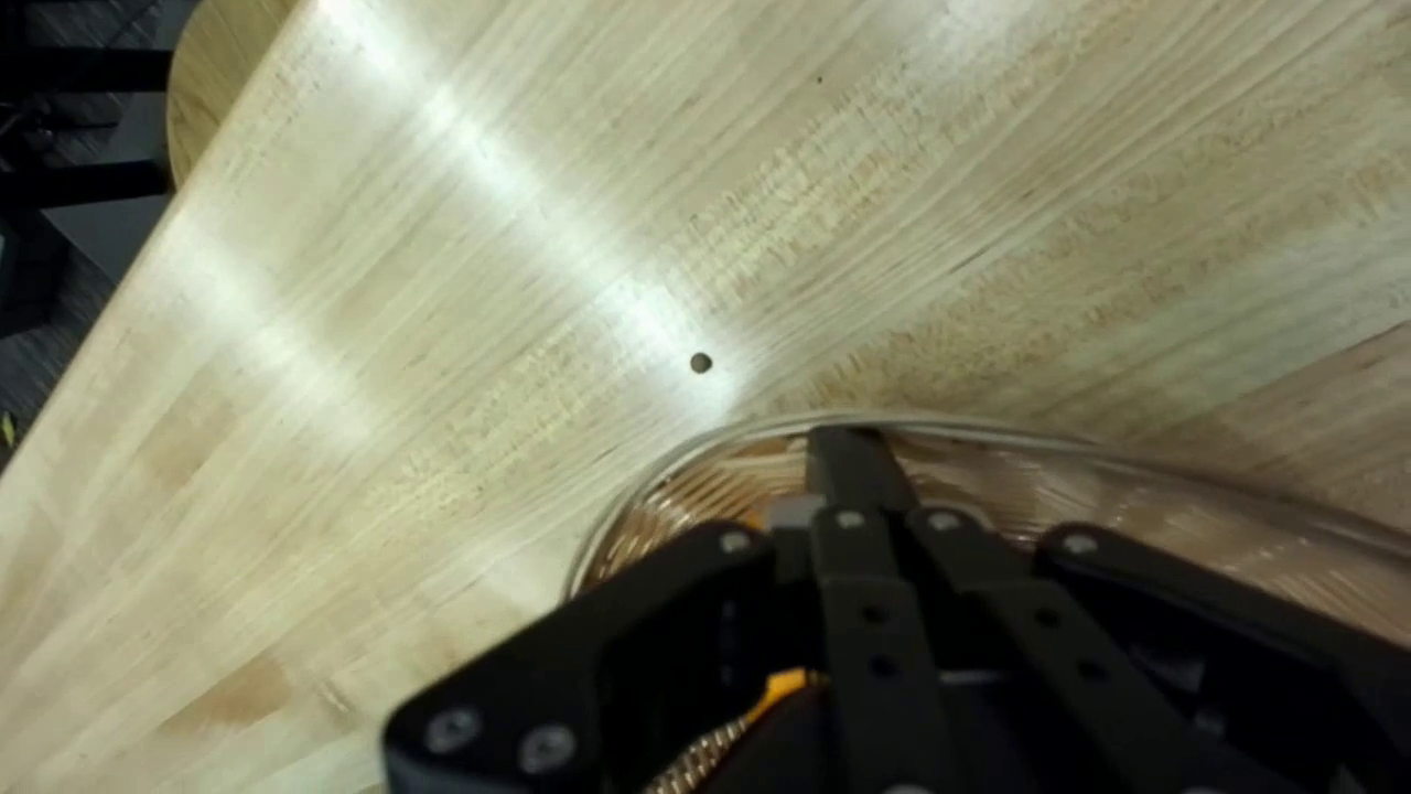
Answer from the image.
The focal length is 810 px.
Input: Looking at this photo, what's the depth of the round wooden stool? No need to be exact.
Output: Around 28in.
